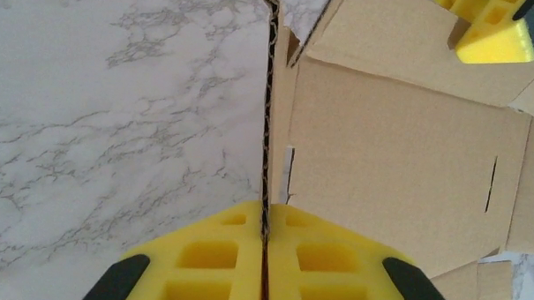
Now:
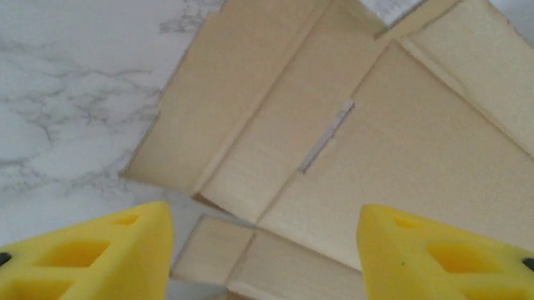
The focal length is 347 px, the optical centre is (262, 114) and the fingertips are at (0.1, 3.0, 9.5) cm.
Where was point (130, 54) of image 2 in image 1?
[82, 98]
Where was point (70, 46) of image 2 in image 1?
[17, 106]
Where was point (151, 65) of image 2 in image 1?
[107, 104]
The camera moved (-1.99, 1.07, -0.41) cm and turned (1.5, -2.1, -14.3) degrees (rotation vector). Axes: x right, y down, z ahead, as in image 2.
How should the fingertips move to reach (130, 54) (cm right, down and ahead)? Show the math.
In image 1: (82, 98)
Lens distortion: small
Corrected for the turn = (82, 98) rotated by (-1.5, 2.1, 14.3) degrees = (106, 66)
Parallax in x = 106 - 130 = -24 px
Pixels from centre = 106 - 262 = -156 px
Depth = (focal length × move right - pixels from centre × move ahead) / parallax = (347 × (-1.99) - (-156) × (-0.41)) / (-24) = (-690.53 - 63.96) / (-24) = -754.49 / (-24) = 31.4 cm
Right of the camera = (x - centre x) × depth / focal length = (130 - 262) × 31.4 / 347 = -11.9 cm
Down from the camera = (y - centre y) × depth / focal length = (54 - 114) × 31.4 / 347 = -5.4 cm
Offset = (right, down, depth) - fingertips = (-11.9, -5.4, 31.4) - (0.1, 3.0, 9.5) = (-12.0, -8.4, 21.9) cm
Would closing now pinch that exact spot? no
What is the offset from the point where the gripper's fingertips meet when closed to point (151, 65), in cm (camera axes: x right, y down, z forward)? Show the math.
In image 1: (107, 104)
Lens distortion: small
Corrected for the turn = (107, 104) rotated by (-1.5, 2.1, 14.3) degrees = (128, 77)
Parallax in x = 128 - 151 = -23 px
Pixels from centre = 128 - 262 = -134 px
Depth = (focal length × move right - pixels from centre × move ahead) / parallax = (347 × (-1.99) - (-134) × (-0.41)) / (-23) = (-690.53 - 54.94) / (-23) = -745.47 / (-23) = 32.4 cm
Right of the camera ≈ -10.5 cm
Down from the camera ≈ -4.5 cm
Offset = (right, down, depth) - fingertips = (-10.5, -4.5, 32.4) - (0.1, 3.0, 9.5) = (-10.6, -7.5, 22.9) cm
Would closing now pinch that exact spot? no
